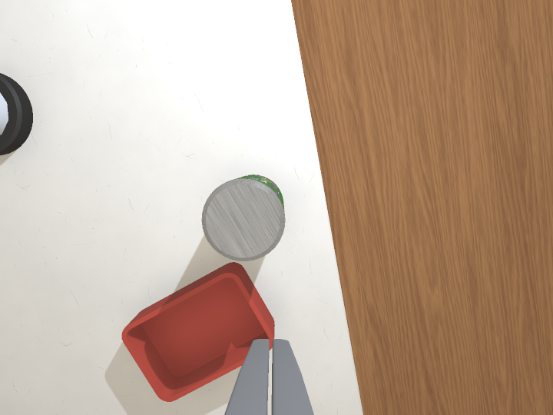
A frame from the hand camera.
Q1. For alignment with the tray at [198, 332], what lateral step should the arm take? Answer in millimetres.
A1. 87 mm to the left

Q2. Fingertips to the can: how far? Answer in millimetres.
A2. 169 mm

Q3. whats the distance to the surface at [174, 366] from the gripper fingers
Answer in millimetres.
A3. 356 mm

